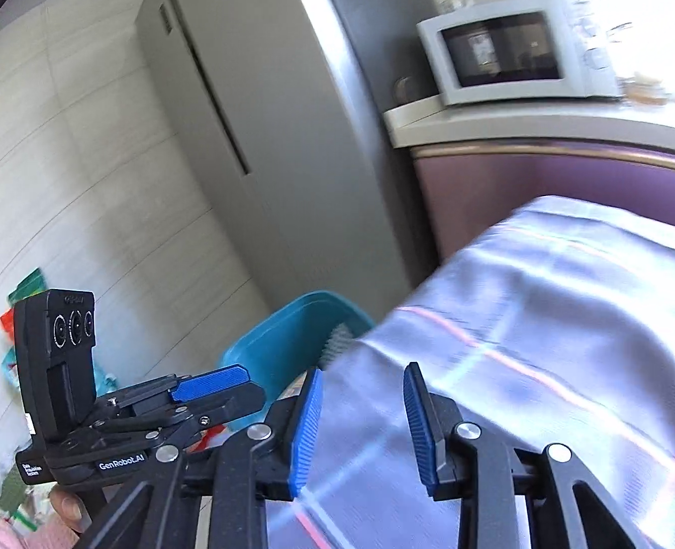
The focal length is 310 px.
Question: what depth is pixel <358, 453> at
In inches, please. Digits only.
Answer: 6.5

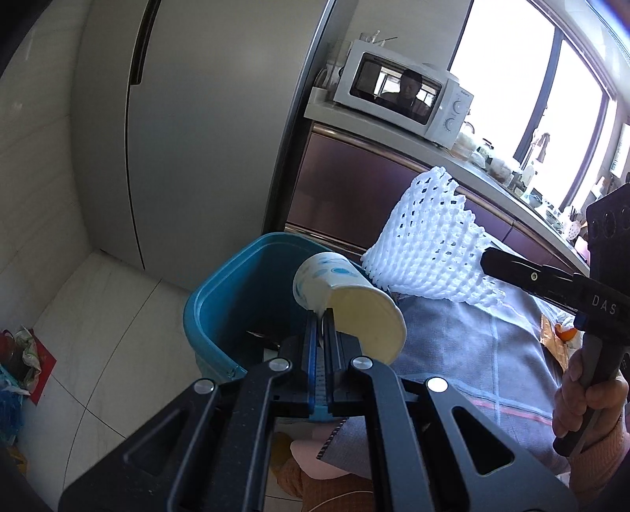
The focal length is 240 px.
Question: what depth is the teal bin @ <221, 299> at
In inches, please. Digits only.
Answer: 10.1

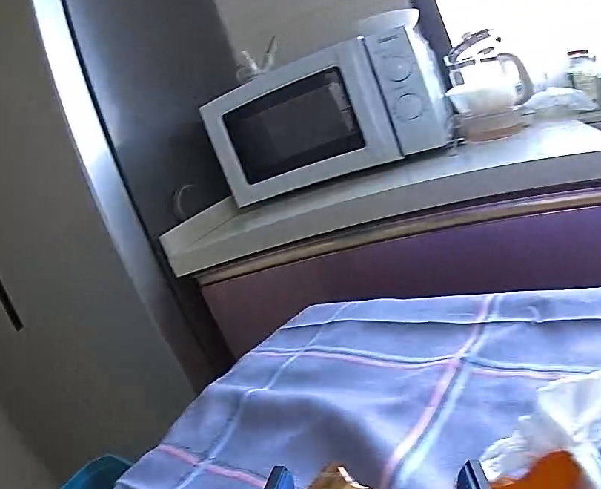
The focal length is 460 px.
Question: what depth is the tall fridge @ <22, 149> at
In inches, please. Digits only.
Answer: 30.0

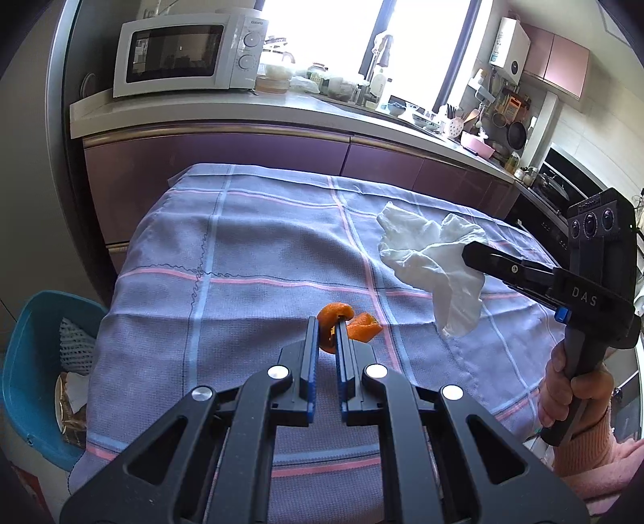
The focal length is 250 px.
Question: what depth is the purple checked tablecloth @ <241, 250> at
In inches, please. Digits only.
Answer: 9.3

